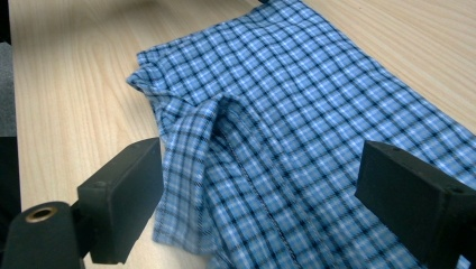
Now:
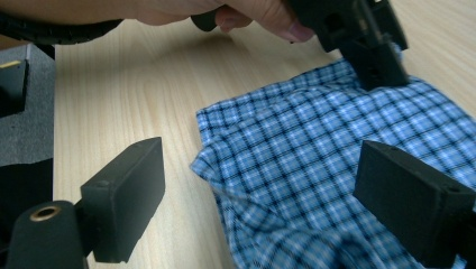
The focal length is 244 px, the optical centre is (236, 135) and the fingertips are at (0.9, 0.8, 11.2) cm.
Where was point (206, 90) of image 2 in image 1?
[144, 43]
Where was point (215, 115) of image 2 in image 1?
[152, 54]
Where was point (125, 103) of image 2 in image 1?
[77, 62]
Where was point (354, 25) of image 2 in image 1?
out of view
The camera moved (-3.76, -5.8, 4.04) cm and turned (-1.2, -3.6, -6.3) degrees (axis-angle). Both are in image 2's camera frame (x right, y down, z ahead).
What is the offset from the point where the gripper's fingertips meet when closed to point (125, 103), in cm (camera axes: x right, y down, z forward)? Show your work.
In image 1: (77, 62)
Lens distortion: small
With the camera's turn undone = (77, 62) rotated by (1.2, 3.6, 6.3) degrees = (106, 43)
Disparity in y = 43 - 103 = -60 px
Pixels from centre = 43 - 135 = -92 px
Depth = (focal length * move down - pixels from centre * move ahead) / disparity = (244 * (-5.8) - (-92) * 4.04) / (-60) = (-1415.2 - (-371.68)) / (-60) = -1043.52 / (-60) = 17.4 cm
Right of the camera = (x - centre x) * depth / focal length = (125 - 236) * 17.4 / 244 = -7.9 cm
Down from the camera = (y - centre y) * depth / focal length = (103 - 135) * 17.4 / 244 = -2.3 cm
Offset = (right, down, depth) - fingertips = (-7.9, -2.3, 17.4) - (0.9, 0.8, 11.2) = (-8.8, -3.1, 6.2) cm
Between the fingers? no
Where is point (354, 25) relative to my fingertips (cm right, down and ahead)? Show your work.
In image 1: out of view, so can't triangulate
Depth ≈ 11.7 cm
Right of the camera = (x - centre x) * depth / focal length = (354 - 236) * 11.7 / 244 = 5.7 cm
Down from the camera = (y - centre y) * depth / focal length = (25 - 135) * 11.7 / 244 = -5.3 cm
Offset = (right, down, depth) - fingertips = (5.7, -5.3, 11.7) - (0.9, 0.8, 11.2) = (4.8, -6.1, 0.5) cm
Between the fingers? no
